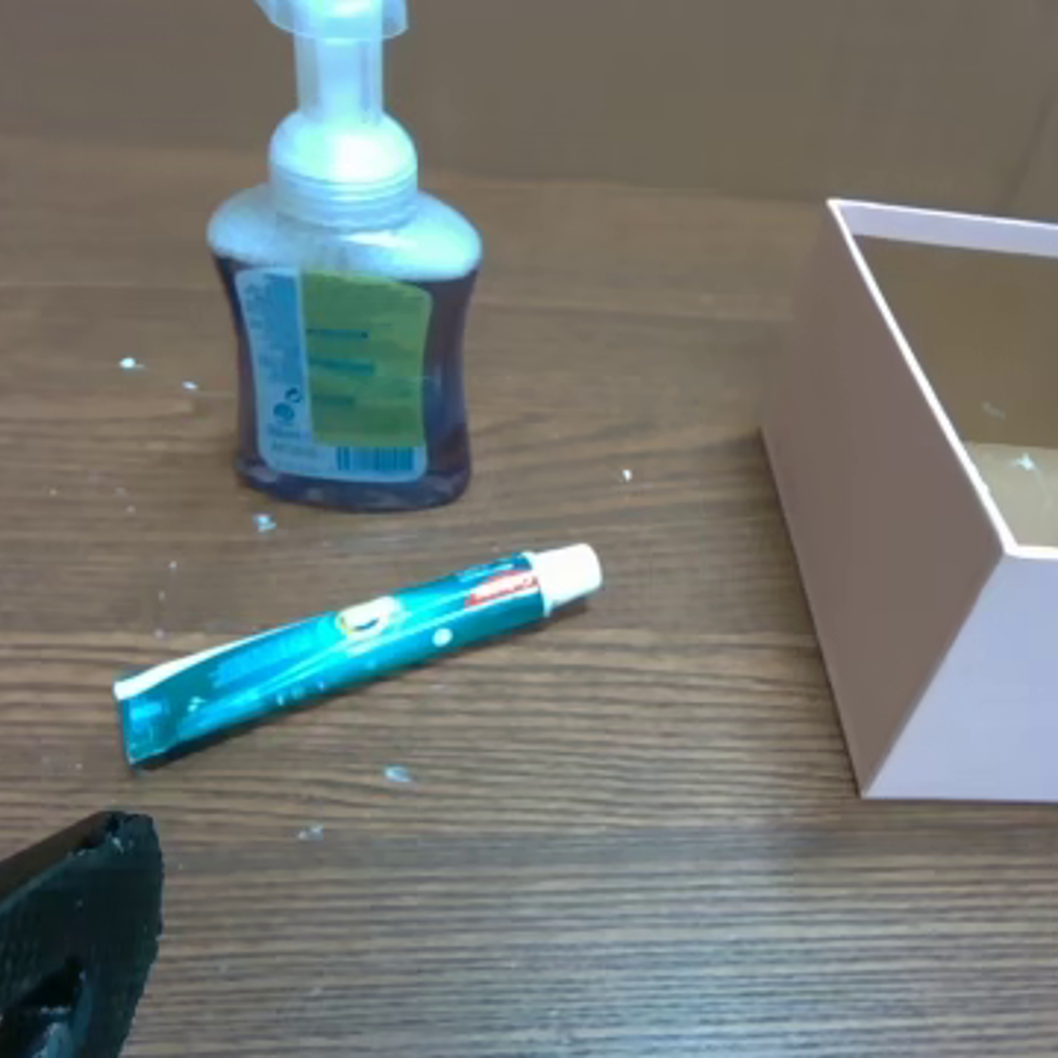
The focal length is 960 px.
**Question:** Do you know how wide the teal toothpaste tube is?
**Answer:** 0.022 m.

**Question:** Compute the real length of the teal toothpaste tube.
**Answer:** 0.145 m.

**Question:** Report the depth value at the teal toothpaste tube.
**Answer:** 0.269 m.

